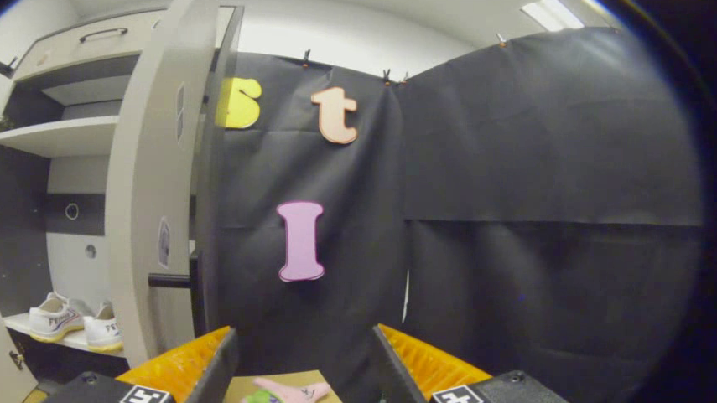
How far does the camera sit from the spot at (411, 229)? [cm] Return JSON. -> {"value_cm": 112.1}
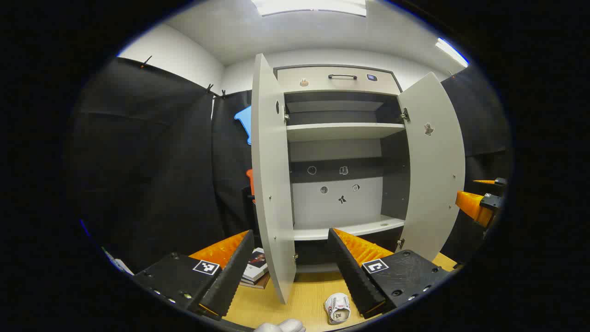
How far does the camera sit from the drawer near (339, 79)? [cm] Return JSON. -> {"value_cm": 44.9}
